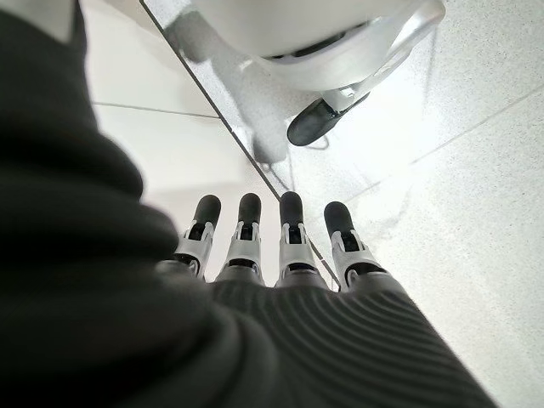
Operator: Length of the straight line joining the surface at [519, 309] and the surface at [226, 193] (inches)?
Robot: ~25.1 in
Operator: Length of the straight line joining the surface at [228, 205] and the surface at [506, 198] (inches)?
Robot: ~20.1 in
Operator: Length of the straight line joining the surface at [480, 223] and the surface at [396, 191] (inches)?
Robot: ~6.3 in
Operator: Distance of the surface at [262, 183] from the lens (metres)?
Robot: ~0.552 m
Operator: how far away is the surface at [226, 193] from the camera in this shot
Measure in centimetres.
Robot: ~37.9 cm
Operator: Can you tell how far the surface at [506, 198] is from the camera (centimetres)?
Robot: ~45.8 cm
